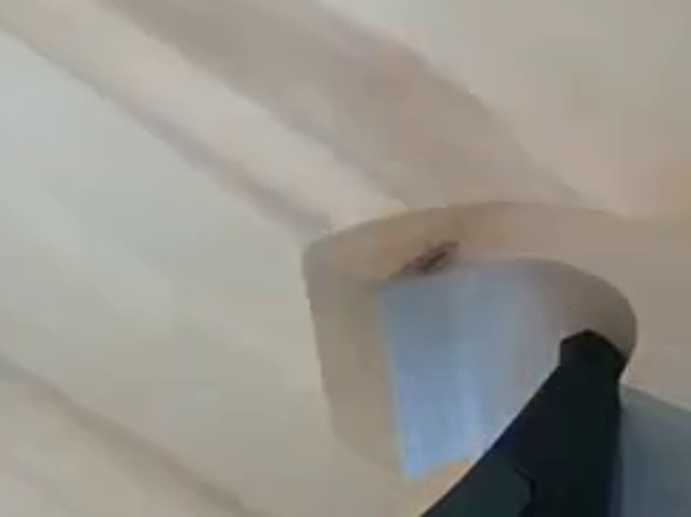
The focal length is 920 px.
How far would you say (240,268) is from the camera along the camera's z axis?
0.22 m

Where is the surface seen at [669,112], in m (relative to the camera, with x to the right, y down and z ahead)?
(0.081, -0.037, 0.221)

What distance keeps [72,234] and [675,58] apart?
0.484ft

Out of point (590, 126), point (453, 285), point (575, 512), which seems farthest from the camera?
point (590, 126)

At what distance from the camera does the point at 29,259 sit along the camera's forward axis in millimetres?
225

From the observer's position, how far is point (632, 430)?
8.1 centimetres

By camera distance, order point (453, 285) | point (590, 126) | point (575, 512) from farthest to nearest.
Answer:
1. point (590, 126)
2. point (453, 285)
3. point (575, 512)

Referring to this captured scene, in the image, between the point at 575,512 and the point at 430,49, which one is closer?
the point at 575,512

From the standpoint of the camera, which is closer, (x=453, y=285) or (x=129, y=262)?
(x=453, y=285)

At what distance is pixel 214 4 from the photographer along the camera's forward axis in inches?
8.85

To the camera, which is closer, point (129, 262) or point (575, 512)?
point (575, 512)

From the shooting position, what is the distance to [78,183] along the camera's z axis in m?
0.23

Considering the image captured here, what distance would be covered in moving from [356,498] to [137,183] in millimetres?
88

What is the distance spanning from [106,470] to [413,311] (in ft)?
0.43

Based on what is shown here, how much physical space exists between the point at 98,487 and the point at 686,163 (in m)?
0.16

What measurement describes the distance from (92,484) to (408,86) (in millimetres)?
114

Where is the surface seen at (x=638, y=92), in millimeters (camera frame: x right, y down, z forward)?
(73, -42, 221)

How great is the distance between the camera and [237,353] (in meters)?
0.22

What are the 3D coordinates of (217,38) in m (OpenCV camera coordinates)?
(-0.028, -0.051, 0.225)

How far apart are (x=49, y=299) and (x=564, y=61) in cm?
13.0

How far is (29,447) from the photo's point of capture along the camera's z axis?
0.23 meters

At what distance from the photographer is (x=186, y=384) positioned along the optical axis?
0.734ft

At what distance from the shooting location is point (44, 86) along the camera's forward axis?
22.6 cm
